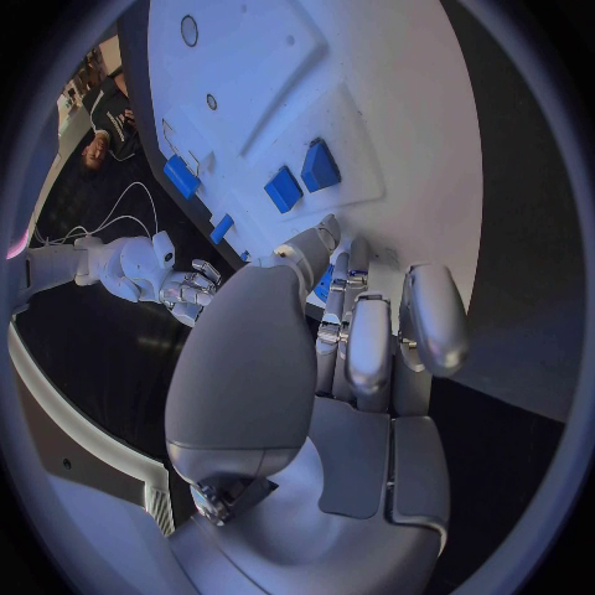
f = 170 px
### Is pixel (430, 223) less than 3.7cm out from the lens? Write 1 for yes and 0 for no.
0

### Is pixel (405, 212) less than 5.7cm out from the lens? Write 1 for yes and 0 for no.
0

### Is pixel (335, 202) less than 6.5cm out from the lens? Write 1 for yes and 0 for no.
0

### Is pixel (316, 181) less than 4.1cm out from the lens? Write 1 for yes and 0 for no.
0

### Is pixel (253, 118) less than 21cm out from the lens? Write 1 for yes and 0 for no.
1

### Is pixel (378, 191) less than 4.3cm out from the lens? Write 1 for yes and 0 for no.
0

